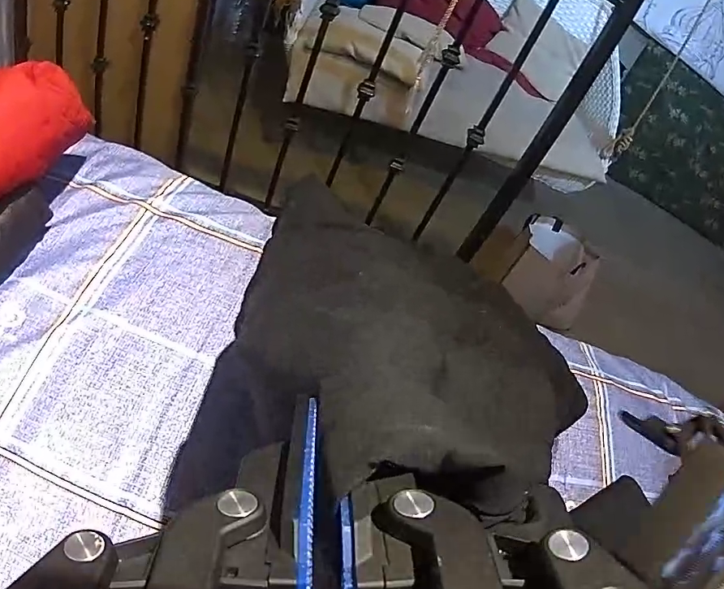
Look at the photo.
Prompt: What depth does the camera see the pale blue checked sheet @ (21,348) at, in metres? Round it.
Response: 0.35

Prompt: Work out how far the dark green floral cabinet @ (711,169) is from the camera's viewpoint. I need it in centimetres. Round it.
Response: 211

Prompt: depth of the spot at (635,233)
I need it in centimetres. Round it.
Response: 206

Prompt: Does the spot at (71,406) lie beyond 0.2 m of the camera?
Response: Yes.

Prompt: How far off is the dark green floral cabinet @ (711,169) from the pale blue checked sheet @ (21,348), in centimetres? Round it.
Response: 287

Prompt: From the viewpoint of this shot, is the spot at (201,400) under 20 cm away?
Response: No.

